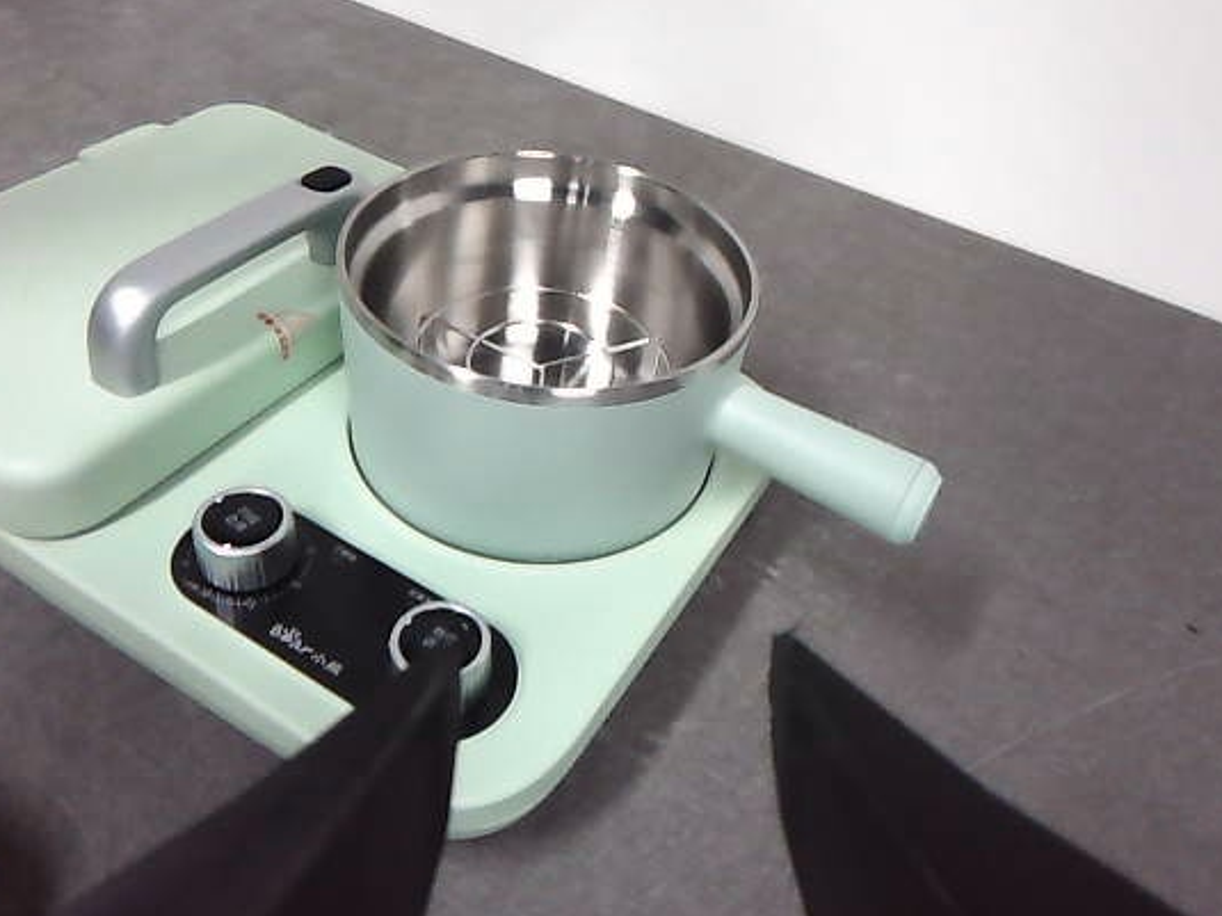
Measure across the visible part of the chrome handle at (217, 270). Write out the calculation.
Actual size ≈ 12.9 cm
Edge pixels: (89, 362), (352, 176)
Size in the image = sqrt((352 - 89)^2 + (362 - 176)^2) = 322 px
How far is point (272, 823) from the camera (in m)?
0.08
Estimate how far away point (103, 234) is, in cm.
44.8
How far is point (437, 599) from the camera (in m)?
0.37
